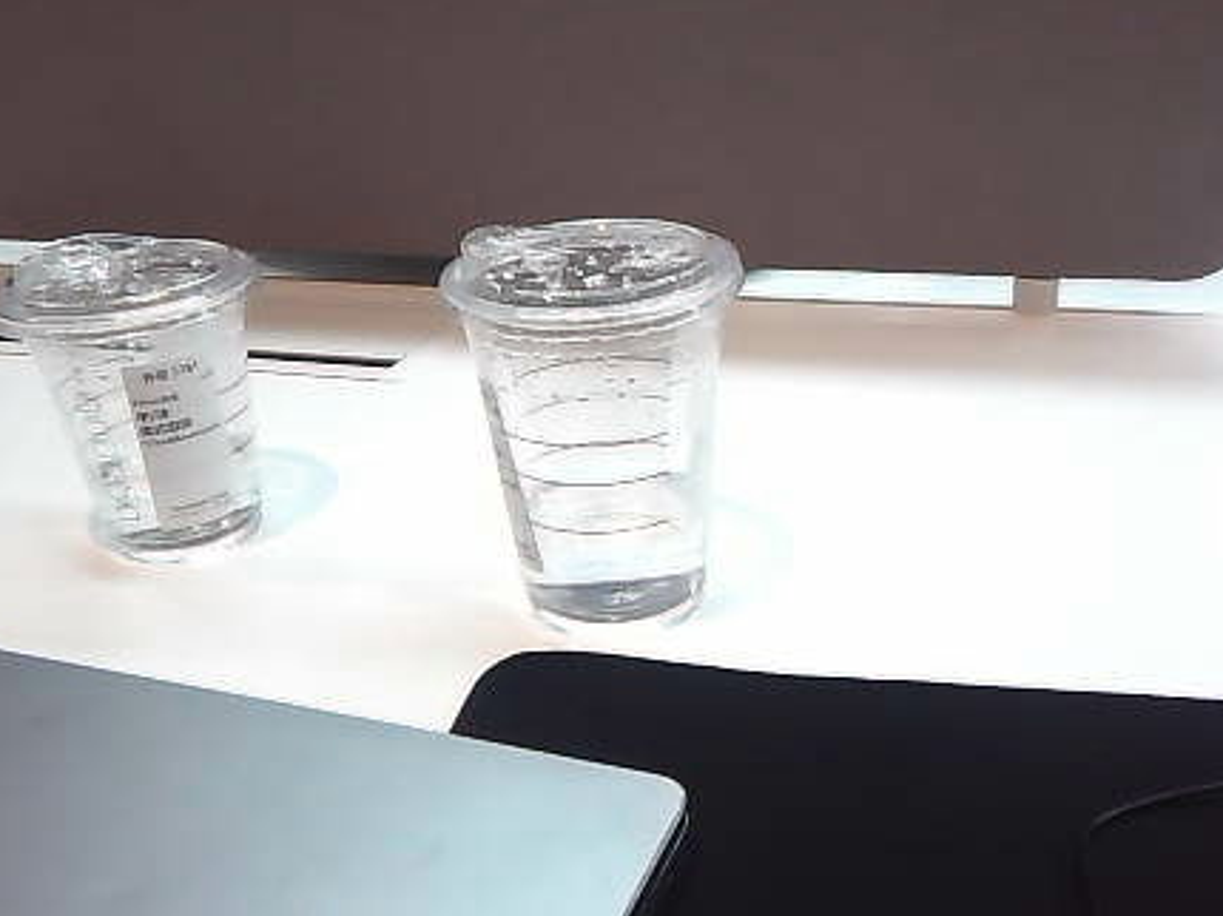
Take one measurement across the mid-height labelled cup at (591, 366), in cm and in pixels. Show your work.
Physical span ≈ 13.1 cm
Edges: (591, 220), (591, 618)
Apparent span = 618 - 220 = 398 px
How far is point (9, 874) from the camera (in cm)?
31.6
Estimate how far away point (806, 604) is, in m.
0.45
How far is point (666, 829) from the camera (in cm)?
31.8
